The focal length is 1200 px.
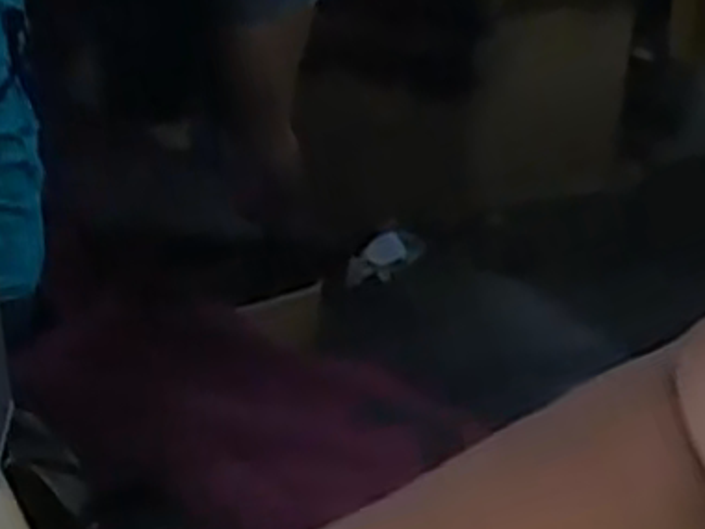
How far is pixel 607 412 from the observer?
14.71 inches

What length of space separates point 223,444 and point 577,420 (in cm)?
51.9

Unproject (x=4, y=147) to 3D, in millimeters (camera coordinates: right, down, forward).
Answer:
(-310, -105, 1043)

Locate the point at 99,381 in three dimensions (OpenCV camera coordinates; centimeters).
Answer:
(-19.7, 9.2, 91.9)

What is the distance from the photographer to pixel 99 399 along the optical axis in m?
0.884

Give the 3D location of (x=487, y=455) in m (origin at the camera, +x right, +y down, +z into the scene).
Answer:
(0.040, 0.057, 0.367)

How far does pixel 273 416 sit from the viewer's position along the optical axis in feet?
3.072

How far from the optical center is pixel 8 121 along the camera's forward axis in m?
1.051

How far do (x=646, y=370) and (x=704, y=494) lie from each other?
0.141 ft

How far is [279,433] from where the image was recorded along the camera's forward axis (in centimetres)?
91.3

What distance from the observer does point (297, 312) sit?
1.710 metres

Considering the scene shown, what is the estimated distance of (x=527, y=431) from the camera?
1.232ft

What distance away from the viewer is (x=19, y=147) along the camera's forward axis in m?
1.072

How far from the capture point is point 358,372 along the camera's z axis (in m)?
1.093
